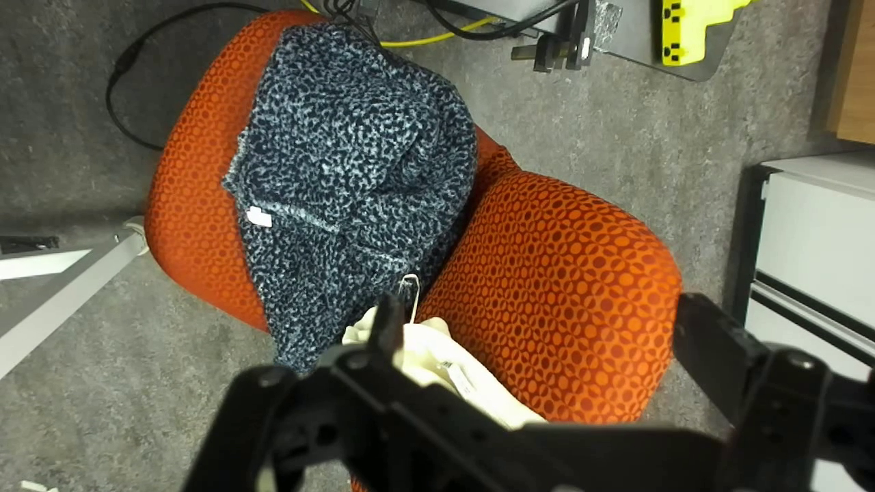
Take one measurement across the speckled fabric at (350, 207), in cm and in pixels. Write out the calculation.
Real span ≈ 36.0 cm
Opposite edges: (231, 163), (452, 246)
Span in pixels = √((452 − 231)² + (246 − 163)²) = 236 px
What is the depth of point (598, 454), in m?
0.089
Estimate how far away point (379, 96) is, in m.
0.677
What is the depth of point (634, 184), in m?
1.453
